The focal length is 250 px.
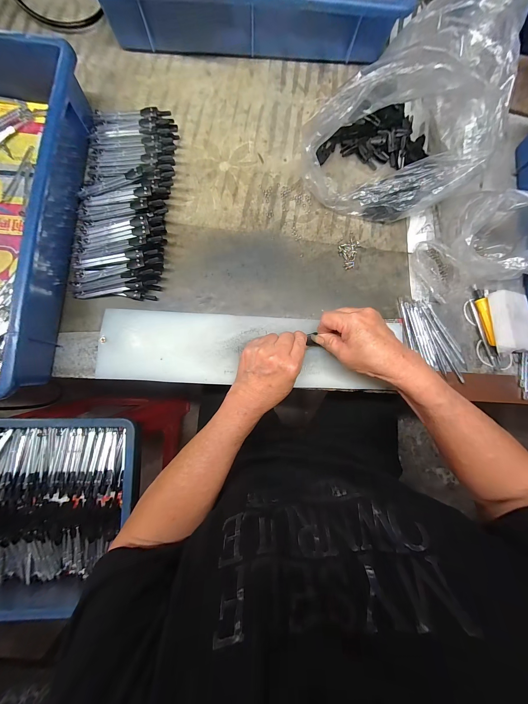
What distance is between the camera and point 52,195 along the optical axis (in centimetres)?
32.2

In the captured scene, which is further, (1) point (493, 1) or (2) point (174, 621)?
(1) point (493, 1)

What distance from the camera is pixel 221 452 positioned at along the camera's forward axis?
0.284m

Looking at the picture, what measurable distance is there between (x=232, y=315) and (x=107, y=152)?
0.282 m

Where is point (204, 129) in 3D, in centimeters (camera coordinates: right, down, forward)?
(-8.9, -33.3, 37.7)

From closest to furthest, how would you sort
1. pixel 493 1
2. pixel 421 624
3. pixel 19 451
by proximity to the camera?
pixel 421 624, pixel 493 1, pixel 19 451

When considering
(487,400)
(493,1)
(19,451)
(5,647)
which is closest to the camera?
(493,1)

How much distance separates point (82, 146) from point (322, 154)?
0.338 meters

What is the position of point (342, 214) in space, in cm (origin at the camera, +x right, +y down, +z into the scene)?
(11.7, -20.4, 37.6)

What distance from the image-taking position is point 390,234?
0.376 metres

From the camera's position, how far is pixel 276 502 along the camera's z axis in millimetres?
245

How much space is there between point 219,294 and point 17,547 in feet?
1.660

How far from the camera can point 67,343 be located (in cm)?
33.2

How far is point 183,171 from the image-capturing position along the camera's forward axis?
1.206 feet

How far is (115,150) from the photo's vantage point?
1.130ft

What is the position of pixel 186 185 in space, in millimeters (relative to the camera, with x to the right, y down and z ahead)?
(-113, -242, 366)

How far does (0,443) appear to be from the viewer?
0.422 meters

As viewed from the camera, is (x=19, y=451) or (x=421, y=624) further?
(x=19, y=451)

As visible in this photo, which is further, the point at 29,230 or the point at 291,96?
the point at 291,96

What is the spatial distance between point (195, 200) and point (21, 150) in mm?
242

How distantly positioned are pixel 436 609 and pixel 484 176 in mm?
555

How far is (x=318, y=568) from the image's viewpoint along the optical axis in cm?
18.8

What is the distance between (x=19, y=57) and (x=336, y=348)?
1.670ft
